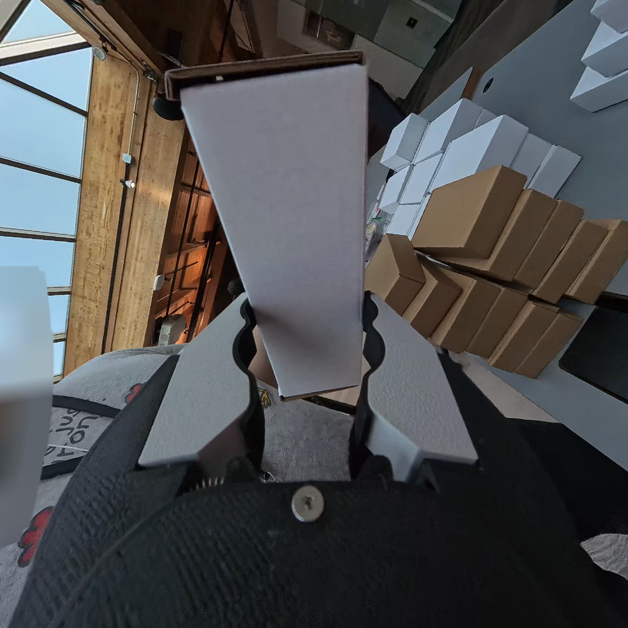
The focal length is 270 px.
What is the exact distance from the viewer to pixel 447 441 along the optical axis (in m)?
0.065

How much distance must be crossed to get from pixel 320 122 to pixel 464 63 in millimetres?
4077

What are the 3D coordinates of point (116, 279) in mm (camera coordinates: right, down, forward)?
(-3026, -526, 4121)

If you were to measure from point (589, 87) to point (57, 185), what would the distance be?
5.228m

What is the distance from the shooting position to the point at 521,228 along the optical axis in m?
0.333

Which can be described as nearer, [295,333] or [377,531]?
[377,531]

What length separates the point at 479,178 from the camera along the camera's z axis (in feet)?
1.168

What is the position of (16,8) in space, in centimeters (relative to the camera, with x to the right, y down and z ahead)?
(-281.8, -289.9, 256.4)

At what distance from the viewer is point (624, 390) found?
0.315 m

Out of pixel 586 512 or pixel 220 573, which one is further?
pixel 586 512

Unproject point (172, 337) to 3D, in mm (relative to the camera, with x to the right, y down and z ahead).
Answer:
(-2541, 423, 4826)

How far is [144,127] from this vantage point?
3536 millimetres

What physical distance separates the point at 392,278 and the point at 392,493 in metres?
0.384

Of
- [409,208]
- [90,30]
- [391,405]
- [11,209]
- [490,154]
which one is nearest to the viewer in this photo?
[391,405]

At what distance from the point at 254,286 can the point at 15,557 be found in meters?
0.303

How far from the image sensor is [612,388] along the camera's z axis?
32.5 centimetres

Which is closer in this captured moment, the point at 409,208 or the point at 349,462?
the point at 349,462

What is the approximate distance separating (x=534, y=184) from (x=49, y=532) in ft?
2.144

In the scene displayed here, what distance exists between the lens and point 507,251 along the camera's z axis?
34.0 cm

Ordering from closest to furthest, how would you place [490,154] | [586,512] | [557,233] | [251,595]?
[251,595] < [586,512] < [557,233] < [490,154]

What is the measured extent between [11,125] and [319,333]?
16.431 feet

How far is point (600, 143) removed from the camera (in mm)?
432

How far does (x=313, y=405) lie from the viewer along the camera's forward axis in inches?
15.27
